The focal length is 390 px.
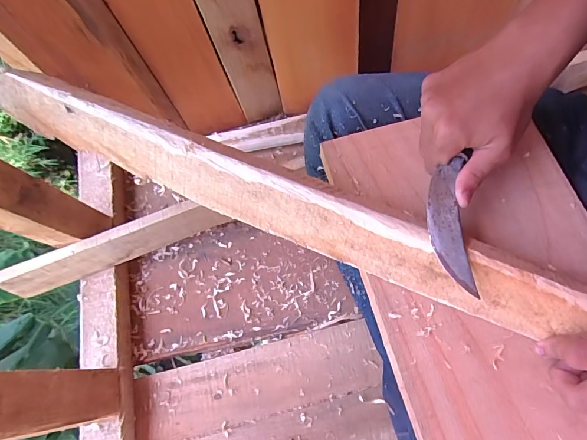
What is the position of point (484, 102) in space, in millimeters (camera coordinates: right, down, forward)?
(141, -86, 271)

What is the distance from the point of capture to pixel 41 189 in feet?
1.52

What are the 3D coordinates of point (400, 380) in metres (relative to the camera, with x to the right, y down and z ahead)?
(0.080, 0.119, 0.278)

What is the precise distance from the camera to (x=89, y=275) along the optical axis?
1.799 feet

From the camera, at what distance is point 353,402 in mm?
482

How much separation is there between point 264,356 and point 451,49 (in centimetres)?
51.0

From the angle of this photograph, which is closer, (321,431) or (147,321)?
(321,431)

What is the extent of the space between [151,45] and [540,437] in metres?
0.54

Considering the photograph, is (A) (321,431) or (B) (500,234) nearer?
(B) (500,234)

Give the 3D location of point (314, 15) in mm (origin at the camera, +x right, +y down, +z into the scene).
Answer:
(29, -248, 476)

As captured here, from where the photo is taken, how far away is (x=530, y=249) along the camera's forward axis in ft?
0.99

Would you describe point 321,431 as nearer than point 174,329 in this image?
Yes

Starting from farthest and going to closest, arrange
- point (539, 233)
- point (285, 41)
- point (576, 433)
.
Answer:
1. point (285, 41)
2. point (539, 233)
3. point (576, 433)

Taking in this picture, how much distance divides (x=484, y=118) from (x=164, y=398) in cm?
48.9

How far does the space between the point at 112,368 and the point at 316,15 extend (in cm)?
49.2

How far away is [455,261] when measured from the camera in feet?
0.84

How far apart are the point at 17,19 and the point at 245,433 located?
1.661 feet

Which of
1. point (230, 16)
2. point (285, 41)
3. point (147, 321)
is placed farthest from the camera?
point (147, 321)

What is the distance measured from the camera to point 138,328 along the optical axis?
21.81 inches

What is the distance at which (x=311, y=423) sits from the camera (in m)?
0.48

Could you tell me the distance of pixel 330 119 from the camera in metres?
0.39

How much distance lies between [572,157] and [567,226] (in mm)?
93

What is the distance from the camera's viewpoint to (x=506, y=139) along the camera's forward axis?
10.68 inches
